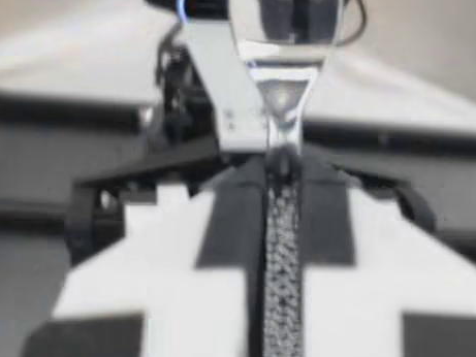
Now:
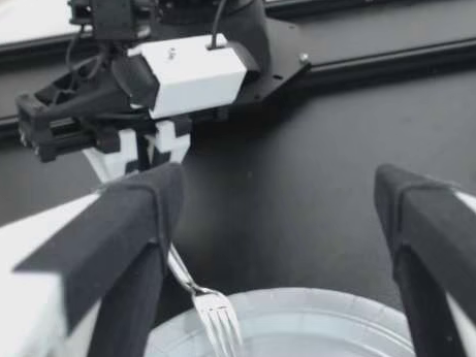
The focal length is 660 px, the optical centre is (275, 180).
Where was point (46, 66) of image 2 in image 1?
[33, 131]
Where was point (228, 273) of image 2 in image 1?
out of view
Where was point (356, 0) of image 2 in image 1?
[370, 138]
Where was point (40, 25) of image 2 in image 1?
[38, 76]
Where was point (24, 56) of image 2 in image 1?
[12, 111]
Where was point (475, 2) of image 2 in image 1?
out of view
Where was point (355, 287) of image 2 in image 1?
out of view
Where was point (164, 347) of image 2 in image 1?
out of view
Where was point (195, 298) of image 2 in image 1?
out of view
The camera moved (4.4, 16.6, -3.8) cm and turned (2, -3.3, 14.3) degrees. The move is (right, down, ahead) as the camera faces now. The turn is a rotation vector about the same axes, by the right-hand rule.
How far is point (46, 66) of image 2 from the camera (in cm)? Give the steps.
Same point in image 1: (33, 131)
Lens distortion: small
Corrected for the turn = (33, 131) rotated by (-2, 3.3, -14.3) degrees = (73, 210)
Disparity in y = 210 − 66 = 144 px
Pixels from centre = 210 − 180 = 30 px
Depth = (focal length × move down − pixels from centre × move ahead) ÷ disparity = (660 × 16.6 − 30 × (-3.8)) ÷ 144 = (10956 − (-114)) ÷ 144 = 11070 ÷ 144 = 76.9 cm
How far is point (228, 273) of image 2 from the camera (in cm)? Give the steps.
Same point in image 1: out of view, so can't triangulate
Depth ≈ 48.7 cm
